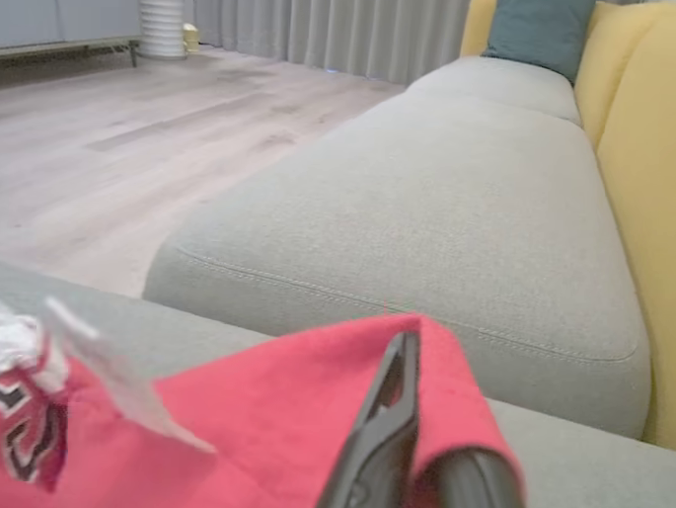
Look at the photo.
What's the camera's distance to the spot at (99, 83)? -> 261 cm or so.
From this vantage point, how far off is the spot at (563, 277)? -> 50 cm from the camera.
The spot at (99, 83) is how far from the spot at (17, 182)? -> ~128 cm
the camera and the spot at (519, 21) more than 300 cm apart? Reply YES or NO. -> NO
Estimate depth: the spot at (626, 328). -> Around 46 cm.
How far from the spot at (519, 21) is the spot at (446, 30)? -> About 113 cm apart.
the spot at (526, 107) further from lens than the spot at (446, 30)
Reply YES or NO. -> NO
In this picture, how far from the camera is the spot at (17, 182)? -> Estimated at 151 cm.
